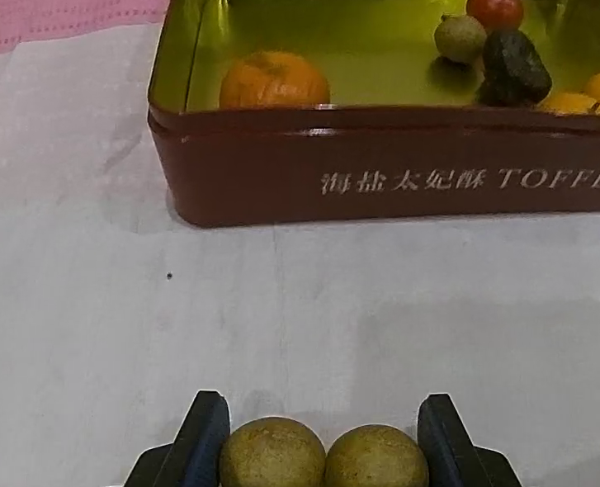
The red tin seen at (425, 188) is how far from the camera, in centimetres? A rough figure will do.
That's 17cm.
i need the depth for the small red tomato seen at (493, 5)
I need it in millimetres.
232mm or so.
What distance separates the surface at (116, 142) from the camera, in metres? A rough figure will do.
Estimated at 0.21m.
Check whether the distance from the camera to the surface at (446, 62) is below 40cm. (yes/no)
Yes.
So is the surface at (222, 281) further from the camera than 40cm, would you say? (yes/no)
No.
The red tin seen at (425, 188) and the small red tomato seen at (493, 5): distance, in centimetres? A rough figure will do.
14cm or so.
